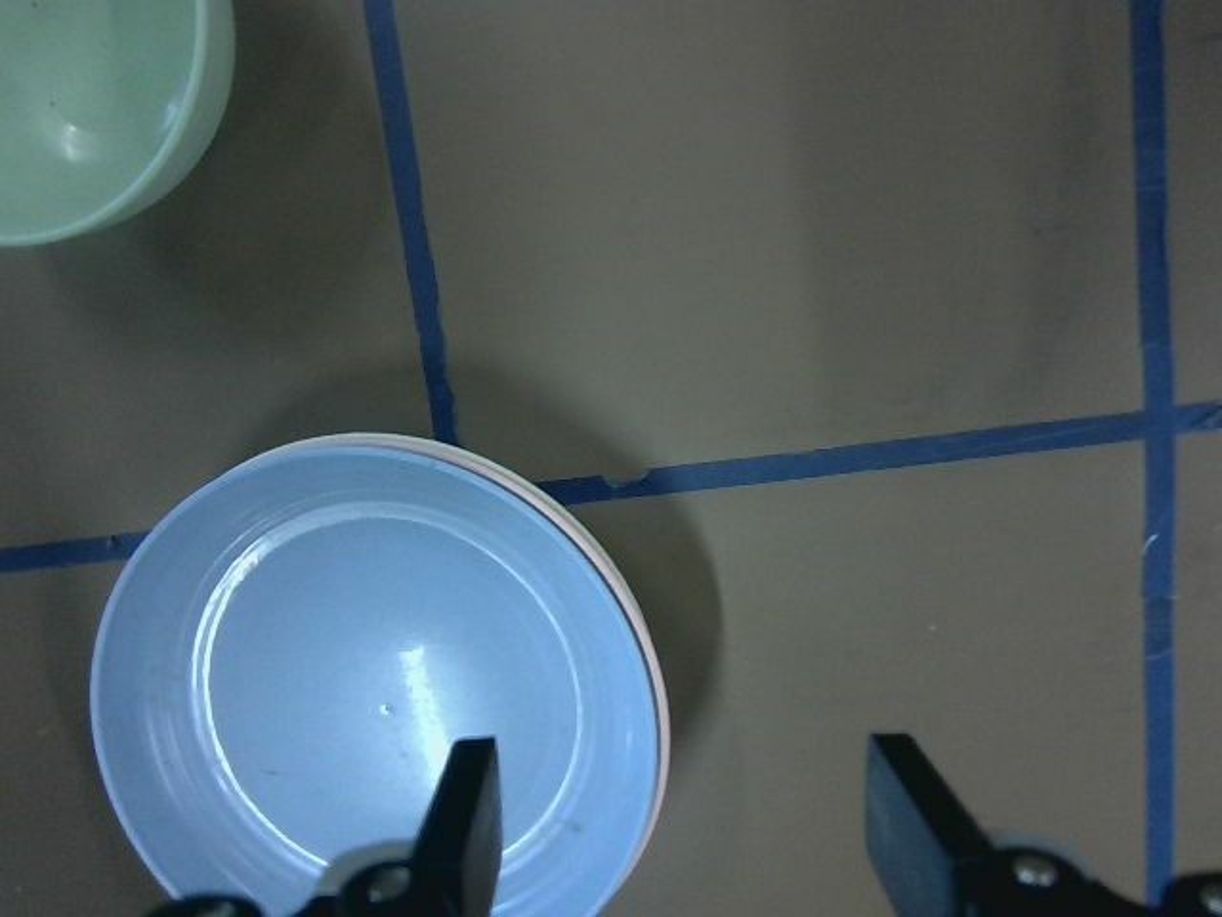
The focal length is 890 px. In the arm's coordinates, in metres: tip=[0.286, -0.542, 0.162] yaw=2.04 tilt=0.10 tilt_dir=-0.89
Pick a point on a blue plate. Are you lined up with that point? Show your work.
Blue plate: at (358, 602)
Going straight down, the gripper lands at: (691, 555)
Error right in the picture ≈ -0.124 m
Error up in the picture ≈ -0.017 m
Picture right, in the arm's axes = (cos(yaw), sin(yaw)) = (cos(2.04), sin(2.04)) = (-0.452, 0.892)
Picture up, in the arm's axes = (-sin(yaw), cos(yaw)) = (-0.892, -0.452)
Move = error right × picture right + error up × picture up = -0.124 × (-0.452, 0.892) + (-0.017) × (-0.892, -0.452) = (0.071, -0.103) m
Target = tip + move = (0.286, -0.542) + (0.071, -0.103) = (0.357, -0.645) m
Length of the move = √(0.071² + (-0.103)²) = 0.125 m
Lined up (within 0.02 m)? 0.125 ≥ 0.02, so no
